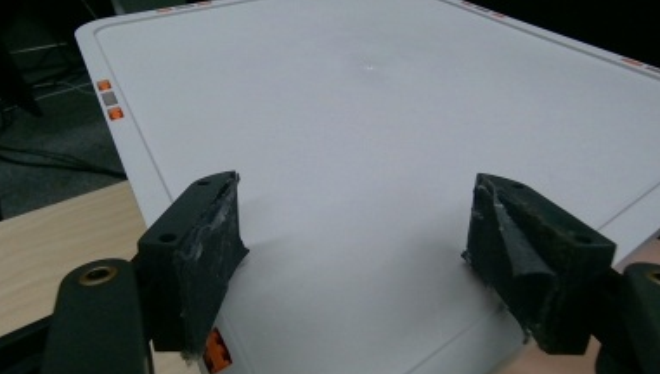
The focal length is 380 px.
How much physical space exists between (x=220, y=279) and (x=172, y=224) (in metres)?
0.019

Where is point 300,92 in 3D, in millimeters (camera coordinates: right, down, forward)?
(-15, -49, 192)

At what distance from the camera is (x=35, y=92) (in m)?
1.754

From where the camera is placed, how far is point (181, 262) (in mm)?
66

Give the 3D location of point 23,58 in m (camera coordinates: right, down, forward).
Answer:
(-1.515, -0.638, 1.808)

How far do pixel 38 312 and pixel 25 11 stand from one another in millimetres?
2097

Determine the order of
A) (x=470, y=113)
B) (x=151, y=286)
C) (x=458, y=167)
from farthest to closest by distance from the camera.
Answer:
(x=470, y=113)
(x=458, y=167)
(x=151, y=286)

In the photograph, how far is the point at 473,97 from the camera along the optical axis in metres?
0.193

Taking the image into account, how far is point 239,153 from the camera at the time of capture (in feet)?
0.509

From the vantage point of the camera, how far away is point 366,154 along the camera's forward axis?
161 millimetres

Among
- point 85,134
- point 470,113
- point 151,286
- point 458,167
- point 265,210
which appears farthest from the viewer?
point 85,134

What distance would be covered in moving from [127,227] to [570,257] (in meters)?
0.340

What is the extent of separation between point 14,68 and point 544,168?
1.598 meters

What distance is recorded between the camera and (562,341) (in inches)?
2.90

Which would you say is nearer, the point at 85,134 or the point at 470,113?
the point at 470,113

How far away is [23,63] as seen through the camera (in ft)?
5.976

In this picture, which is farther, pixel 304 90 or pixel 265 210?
pixel 304 90

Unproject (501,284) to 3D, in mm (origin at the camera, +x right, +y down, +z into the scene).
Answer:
(39, 23, 87)

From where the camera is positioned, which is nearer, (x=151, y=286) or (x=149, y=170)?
(x=151, y=286)

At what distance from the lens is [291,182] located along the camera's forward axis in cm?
13.9

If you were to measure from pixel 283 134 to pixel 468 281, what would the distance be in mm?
102

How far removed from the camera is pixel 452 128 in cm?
17.6

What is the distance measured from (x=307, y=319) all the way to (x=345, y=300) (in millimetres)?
11
